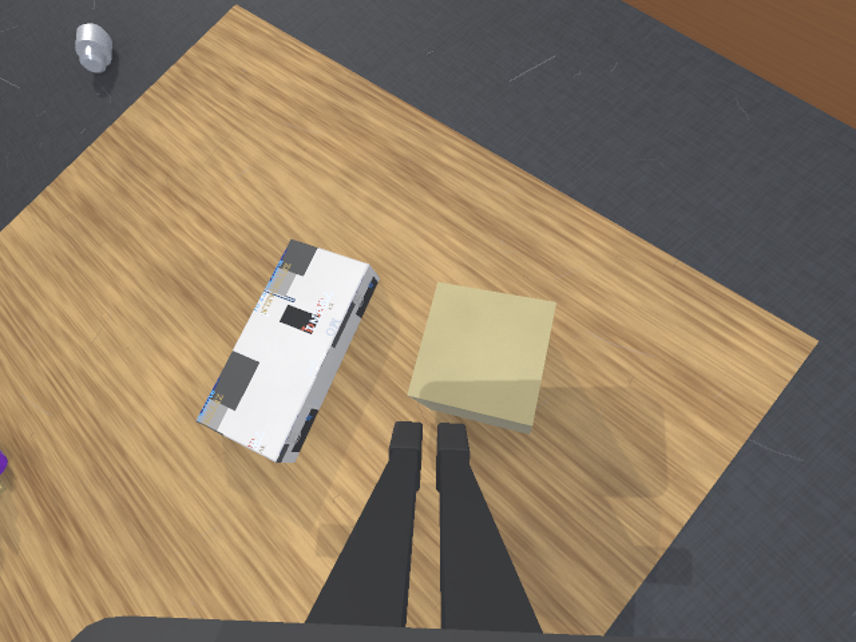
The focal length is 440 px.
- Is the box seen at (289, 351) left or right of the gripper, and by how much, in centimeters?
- About 7.6 centimeters to the left.
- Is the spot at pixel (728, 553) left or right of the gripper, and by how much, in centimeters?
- About 12.8 centimeters to the right.
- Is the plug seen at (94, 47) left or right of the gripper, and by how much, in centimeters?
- About 27.6 centimeters to the left.
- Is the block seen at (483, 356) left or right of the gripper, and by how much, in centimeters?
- About 2.2 centimeters to the right.
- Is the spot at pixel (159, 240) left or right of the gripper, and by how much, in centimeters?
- About 18.9 centimeters to the left.
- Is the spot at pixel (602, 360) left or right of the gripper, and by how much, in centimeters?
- About 8.6 centimeters to the right.
